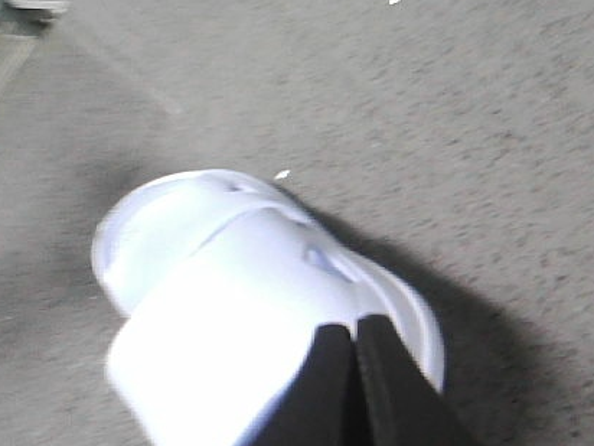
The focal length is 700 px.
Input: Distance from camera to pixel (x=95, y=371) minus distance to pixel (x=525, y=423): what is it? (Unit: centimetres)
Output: Pixel (x=95, y=371) is 18.6 cm farther back.
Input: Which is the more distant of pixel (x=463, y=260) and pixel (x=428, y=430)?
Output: Pixel (x=463, y=260) is the farther one.
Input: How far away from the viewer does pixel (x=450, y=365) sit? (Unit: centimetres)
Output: Pixel (x=450, y=365) sits about 28.7 cm away.
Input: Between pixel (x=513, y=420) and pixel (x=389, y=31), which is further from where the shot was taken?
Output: It's pixel (x=389, y=31).
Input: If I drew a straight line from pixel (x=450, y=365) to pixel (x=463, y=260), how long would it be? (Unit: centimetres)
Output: Close to 4.7 cm.
